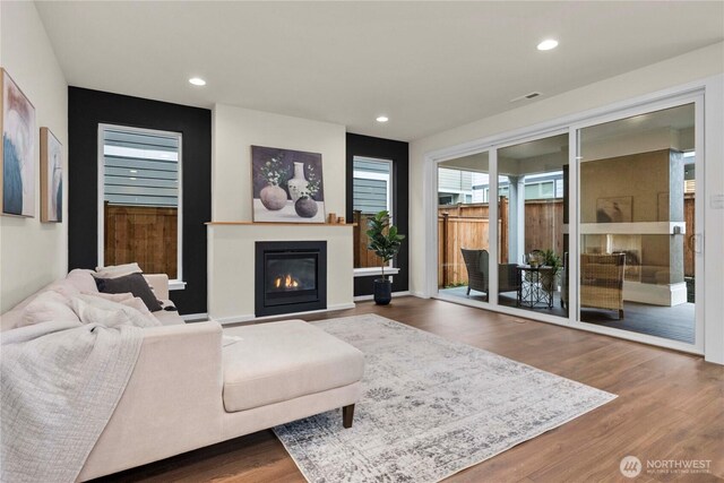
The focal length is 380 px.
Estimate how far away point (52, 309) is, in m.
1.585
